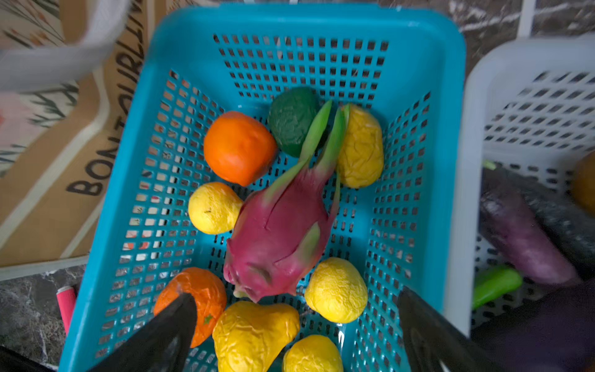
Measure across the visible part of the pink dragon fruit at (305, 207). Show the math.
True size ≈ 7.1 cm
Opposite edges: (263, 189), (335, 220)
Size in pixels = √((335 − 263)² + (220 − 189)²) = 78 px
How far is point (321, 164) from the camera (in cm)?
18.2
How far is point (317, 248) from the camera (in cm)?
17.4
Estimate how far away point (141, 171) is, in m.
0.188
